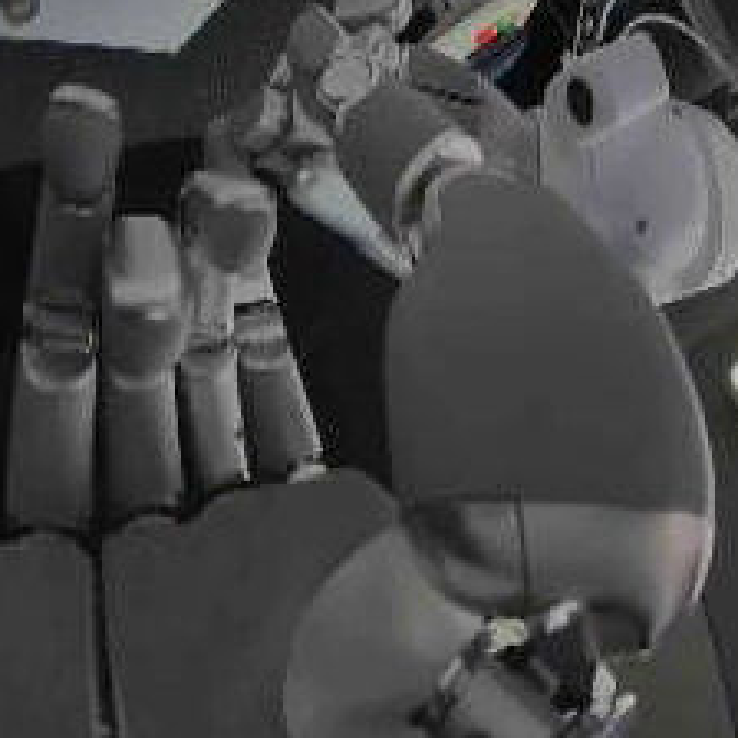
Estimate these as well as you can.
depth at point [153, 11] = 20.7 cm.
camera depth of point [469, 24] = 122.2 cm.
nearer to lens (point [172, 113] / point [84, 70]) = Point [84, 70].
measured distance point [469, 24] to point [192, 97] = 119.7 cm.
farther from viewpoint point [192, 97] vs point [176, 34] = Point [192, 97].
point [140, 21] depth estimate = 20.7 cm.
